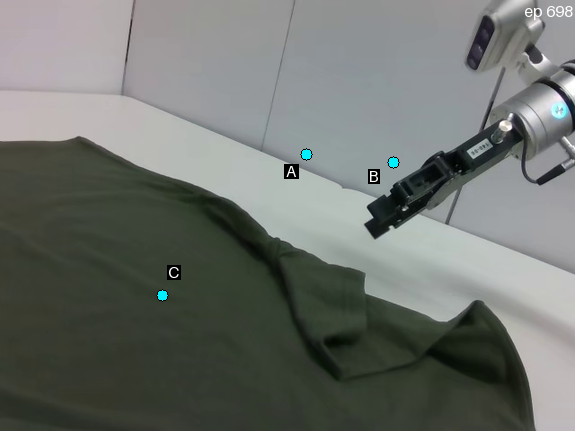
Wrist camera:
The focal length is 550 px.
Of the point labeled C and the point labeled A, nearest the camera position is the point labeled C.
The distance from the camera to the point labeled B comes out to 36 in.
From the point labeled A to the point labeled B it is 7 in.
